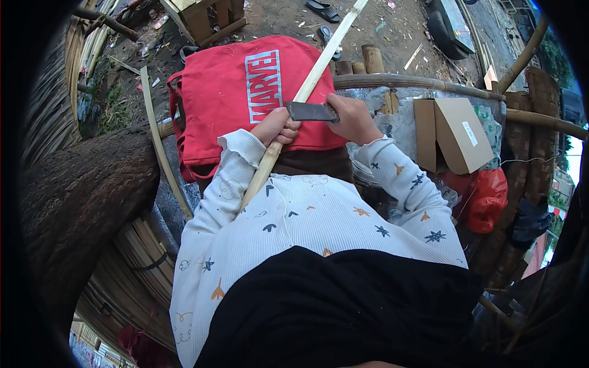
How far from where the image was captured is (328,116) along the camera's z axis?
30.7cm

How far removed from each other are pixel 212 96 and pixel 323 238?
1.159 ft

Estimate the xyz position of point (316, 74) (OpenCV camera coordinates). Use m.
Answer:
(0.021, -0.243, 0.376)

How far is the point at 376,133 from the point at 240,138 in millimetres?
264

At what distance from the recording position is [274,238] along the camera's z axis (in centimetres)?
22.2

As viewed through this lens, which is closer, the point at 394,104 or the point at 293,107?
the point at 293,107

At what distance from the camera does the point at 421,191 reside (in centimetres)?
33.1

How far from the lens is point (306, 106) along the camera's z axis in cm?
28.0

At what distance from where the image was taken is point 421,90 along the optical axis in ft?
1.790

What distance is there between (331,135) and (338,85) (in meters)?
0.204

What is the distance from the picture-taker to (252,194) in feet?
1.187

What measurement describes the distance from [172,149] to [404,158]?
60.1 centimetres

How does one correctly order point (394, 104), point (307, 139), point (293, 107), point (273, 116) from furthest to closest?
point (394, 104)
point (307, 139)
point (273, 116)
point (293, 107)

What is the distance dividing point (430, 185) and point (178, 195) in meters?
0.671

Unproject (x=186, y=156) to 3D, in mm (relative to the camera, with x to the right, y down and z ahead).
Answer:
(-248, -54, 329)

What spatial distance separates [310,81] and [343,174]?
22.2 centimetres

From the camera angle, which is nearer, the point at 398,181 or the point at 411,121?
the point at 398,181

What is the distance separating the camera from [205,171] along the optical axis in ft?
1.251

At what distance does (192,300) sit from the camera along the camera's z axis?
0.156 meters

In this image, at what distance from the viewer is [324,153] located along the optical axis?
1.331 feet

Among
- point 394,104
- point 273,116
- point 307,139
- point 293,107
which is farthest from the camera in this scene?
point 394,104

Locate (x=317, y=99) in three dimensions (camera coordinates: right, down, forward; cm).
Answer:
(2.2, -18.0, 38.3)
